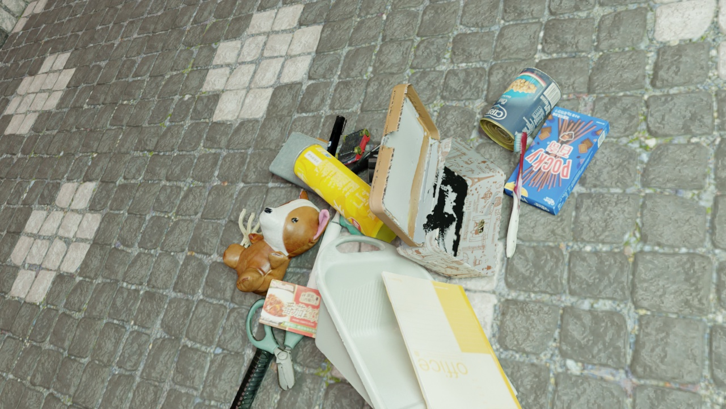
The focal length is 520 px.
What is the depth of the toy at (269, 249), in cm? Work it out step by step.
Edges: (313, 203), (236, 287)
Physical span across the view ≈ 20.0 cm
Apparent span = √((313 - 236)² + (287 - 203)²) = 114 px
Depth = focal length · physical span / apparent span = 520 · 20.0 / 114 = 91.2 cm
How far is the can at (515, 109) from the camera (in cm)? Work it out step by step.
Edges: (551, 77), (496, 143)
Physical span across the view ≈ 13.4 cm
Apparent span = √((551 - 496)² + (143 - 77)²) = 86 px
Depth = focal length · physical span / apparent span = 520 · 13.4 / 86 = 81.0 cm
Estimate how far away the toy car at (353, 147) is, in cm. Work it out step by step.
Edges: (360, 129), (347, 165)
Physical span across the view ≈ 7.1 cm
Apparent span = √((360 - 347)² + (165 - 129)²) = 38 px
Depth = focal length · physical span / apparent span = 520 · 7.1 / 38 = 97.2 cm
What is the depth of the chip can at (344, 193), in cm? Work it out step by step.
Edges: (299, 153), (395, 237)
Physical span across the view ≈ 21.2 cm
Apparent span = √((395 - 299)² + (237 - 153)²) = 128 px
Depth = focal length · physical span / apparent span = 520 · 21.2 / 128 = 86.1 cm
